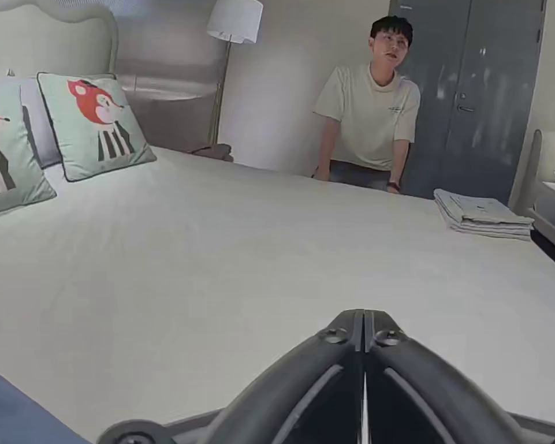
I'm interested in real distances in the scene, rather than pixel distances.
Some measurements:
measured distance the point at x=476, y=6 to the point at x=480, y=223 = 2.36 m
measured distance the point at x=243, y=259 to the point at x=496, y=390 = 0.50 m
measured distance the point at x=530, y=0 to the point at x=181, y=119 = 3.16 m
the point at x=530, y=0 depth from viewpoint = 1.78 m
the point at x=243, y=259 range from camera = 0.66 m
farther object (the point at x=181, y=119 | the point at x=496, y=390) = the point at x=181, y=119
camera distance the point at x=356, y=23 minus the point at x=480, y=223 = 1.46 m
